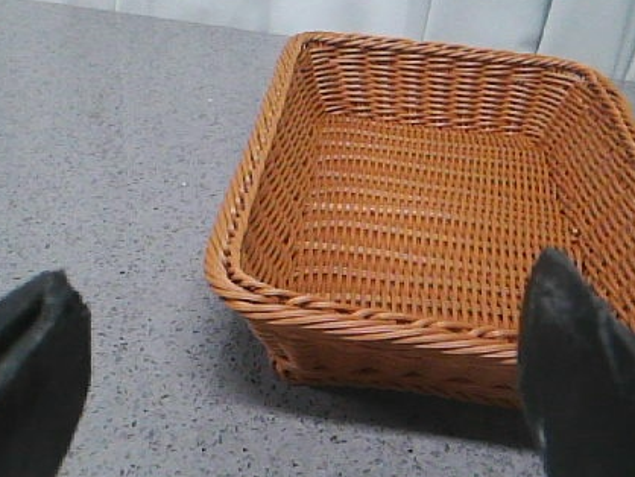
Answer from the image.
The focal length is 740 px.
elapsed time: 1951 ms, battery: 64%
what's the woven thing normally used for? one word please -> storage
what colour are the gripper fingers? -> they're dark grey, almost black.
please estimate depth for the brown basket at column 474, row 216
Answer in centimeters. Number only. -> 48.1
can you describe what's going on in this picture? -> an empty woven basket is sitting on a grey speckled surface. two dark, blurry gripper fingers poke in at the lower left and lower right. there's a strip of something pale along the top edge.
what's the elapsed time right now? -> 1951 ms
